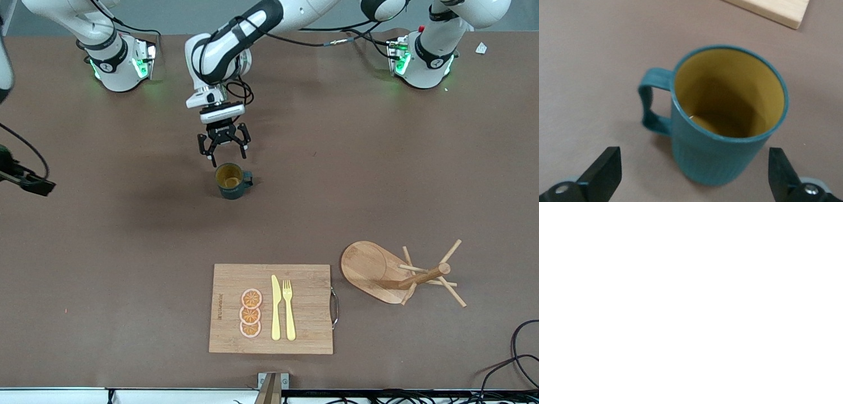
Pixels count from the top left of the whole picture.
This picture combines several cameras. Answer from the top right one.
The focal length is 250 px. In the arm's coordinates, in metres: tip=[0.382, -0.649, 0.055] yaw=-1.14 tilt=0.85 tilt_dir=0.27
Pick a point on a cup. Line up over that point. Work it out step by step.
Cup: at (725, 116)
Spot straight below the gripper: (686, 192)
Error right in the picture ≈ 0.036 m
Error up in the picture ≈ 0.074 m
Picture right, in the arm's axes = (cos(yaw), sin(yaw)) = (cos(-1.14), sin(-1.14)) = (0.418, -0.909)
Picture up, in the arm's axes = (-sin(yaw), cos(yaw)) = (0.909, 0.418)
Move = error right · picture right + error up · picture up = 0.036 · (0.418, -0.909) + 0.074 · (0.909, 0.418) = (0.082, -0.002) m
New position = tip + move = (0.382, -0.649) + (0.082, -0.002) = (0.464, -0.651) m
Length of the move = √(0.082² + (-0.002)²) = 0.082 m
Lined up before moving (within 0.02 m)? 0.082 ≥ 0.02, so no
